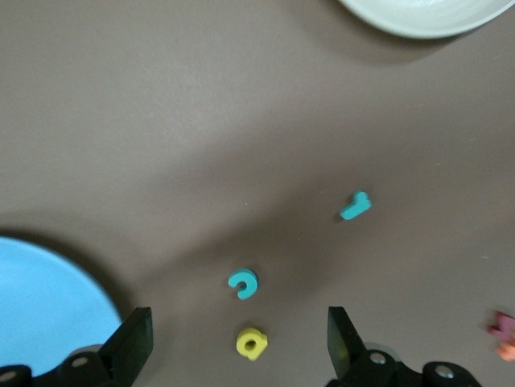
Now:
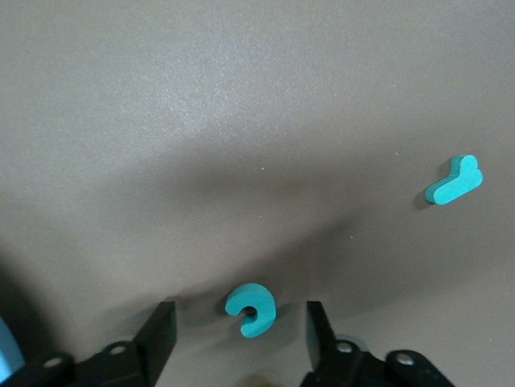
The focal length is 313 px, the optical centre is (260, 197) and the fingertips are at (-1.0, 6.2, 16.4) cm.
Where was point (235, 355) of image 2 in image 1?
[234, 308]
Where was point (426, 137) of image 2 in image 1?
[337, 181]
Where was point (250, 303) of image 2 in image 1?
[242, 279]
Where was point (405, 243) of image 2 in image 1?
[329, 241]
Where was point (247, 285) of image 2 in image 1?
[241, 269]
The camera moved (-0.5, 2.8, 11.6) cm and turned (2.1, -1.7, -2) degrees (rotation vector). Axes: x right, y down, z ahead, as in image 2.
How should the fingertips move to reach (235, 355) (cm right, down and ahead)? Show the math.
Same point in image 1: (234, 308)
Lens distortion: small
With the camera's turn undone = (234, 308) rotated by (-2.1, 1.7, 2) degrees = (239, 320)
Disparity in y = 320 − 355 = -35 px
Pixels from centre = 320 − 197 = 123 px
Depth = (focal length × move down − pixels from centre × move ahead) ÷ disparity = (313 × 2.8 − 123 × 11.6) ÷ (-35) = (876.4 − 1426.8) ÷ (-35) = -550.4 ÷ (-35) = 15.7 cm
Right of the camera = (x − centre x) × depth ÷ focal length = (235 − 260) × 15.7 ÷ 313 = -1.3 cm
Down from the camera = (y − centre y) × depth ÷ focal length = (355 − 197) × 15.7 ÷ 313 = 7.9 cm
Offset = (right, down, depth) − fingertips = (-1.3, 7.9, 15.7) − (-1.0, 6.2, 16.4) = (-0.3, 1.7, -0.7) cm
Between the fingers? maybe
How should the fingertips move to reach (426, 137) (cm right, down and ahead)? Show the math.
Same point in image 1: (337, 181)
Lens distortion: small
With the camera's turn undone = (337, 181) rotated by (-2.1, 1.7, 2) degrees = (347, 195)
Disparity in x = 347 − 426 = -79 px
Pixels from centre = 347 − 260 = 87 px
Depth = (focal length × move right − pixels from centre × move ahead) ÷ disparity = (313 × (-0.5) − 87 × 11.6) ÷ (-79) = (-156.5 − 1009.2) ÷ (-79) = -1165.7 ÷ (-79) = 14.8 cm
Right of the camera = (x − centre x) × depth ÷ focal length = (426 − 260) × 14.8 ÷ 313 = 7.8 cm
Down from the camera = (y − centre y) × depth ÷ focal length = (137 − 197) × 14.8 ÷ 313 = -2.8 cm
Offset = (right, down, depth) − fingertips = (7.8, -2.8, 14.8) − (-1.0, 6.2, 16.4) = (8.8, -9.0, -1.6) cm
Between the fingers? no
